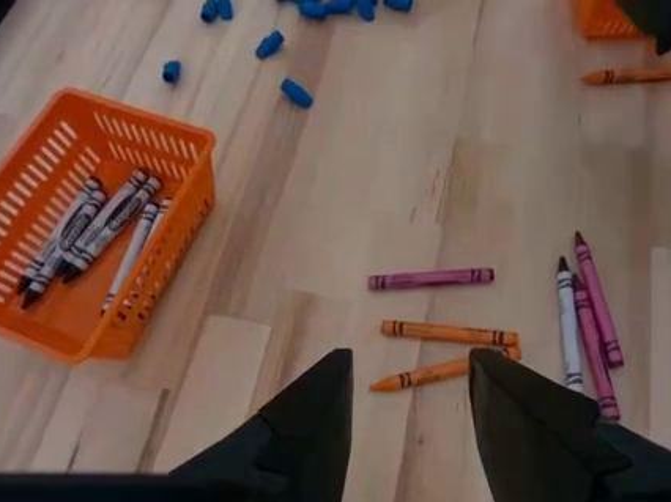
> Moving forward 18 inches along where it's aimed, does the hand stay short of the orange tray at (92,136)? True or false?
false
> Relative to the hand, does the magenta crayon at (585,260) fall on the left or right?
right
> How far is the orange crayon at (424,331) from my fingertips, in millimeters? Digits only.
202
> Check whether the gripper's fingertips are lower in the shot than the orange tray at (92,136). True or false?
true
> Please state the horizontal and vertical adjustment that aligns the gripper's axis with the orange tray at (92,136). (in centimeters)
left by 20.0 / up by 3.5
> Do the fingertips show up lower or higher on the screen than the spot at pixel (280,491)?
higher
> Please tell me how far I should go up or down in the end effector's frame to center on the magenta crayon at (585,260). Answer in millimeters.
down by 40
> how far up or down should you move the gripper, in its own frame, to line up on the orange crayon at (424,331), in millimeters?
down by 75
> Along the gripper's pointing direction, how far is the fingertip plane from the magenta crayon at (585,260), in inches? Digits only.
8.6
